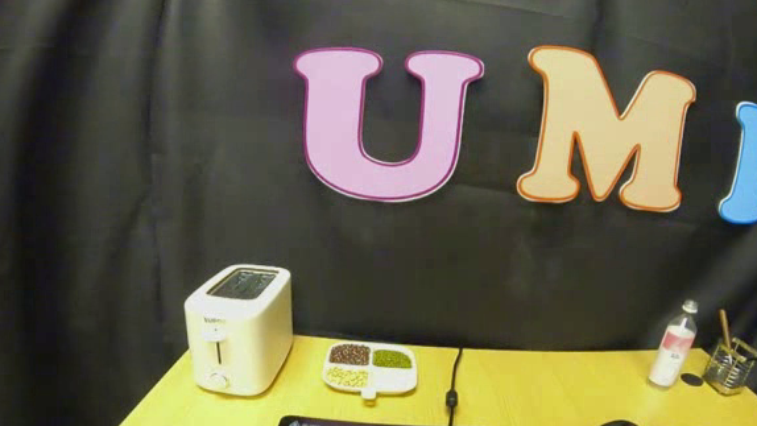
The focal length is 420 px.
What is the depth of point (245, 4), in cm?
59.0
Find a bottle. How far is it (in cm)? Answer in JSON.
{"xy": [681, 333], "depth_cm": 58.1}
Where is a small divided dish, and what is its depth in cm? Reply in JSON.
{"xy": [369, 368], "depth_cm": 67.3}
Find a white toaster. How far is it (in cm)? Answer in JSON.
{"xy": [242, 302], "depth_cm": 56.4}
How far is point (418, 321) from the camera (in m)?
0.766
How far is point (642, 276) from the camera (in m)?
0.703
